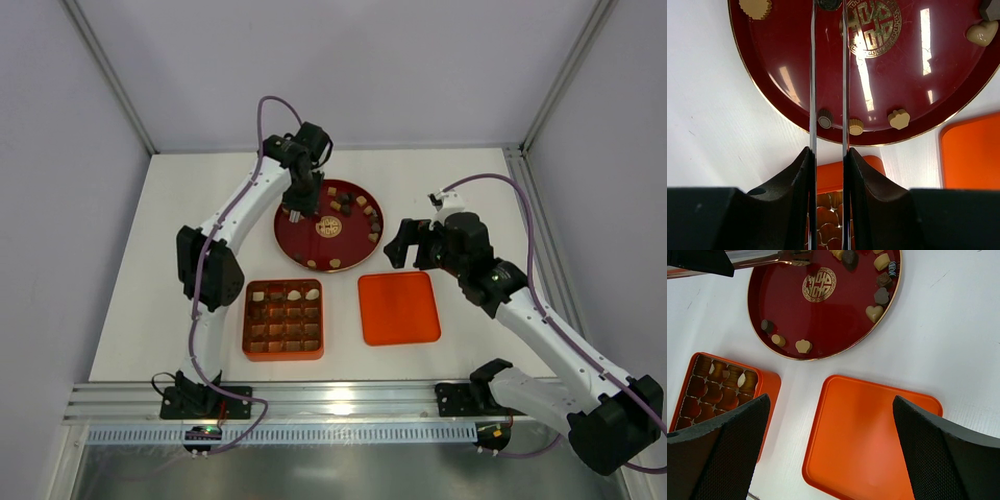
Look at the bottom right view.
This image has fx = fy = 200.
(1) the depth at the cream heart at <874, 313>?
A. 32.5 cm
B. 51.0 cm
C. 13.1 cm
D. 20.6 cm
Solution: A
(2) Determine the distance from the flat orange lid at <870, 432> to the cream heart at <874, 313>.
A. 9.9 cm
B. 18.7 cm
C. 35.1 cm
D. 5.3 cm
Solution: B
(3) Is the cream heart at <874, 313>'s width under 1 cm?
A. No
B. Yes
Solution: A
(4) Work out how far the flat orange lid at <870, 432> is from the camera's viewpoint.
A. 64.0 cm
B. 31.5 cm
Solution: B
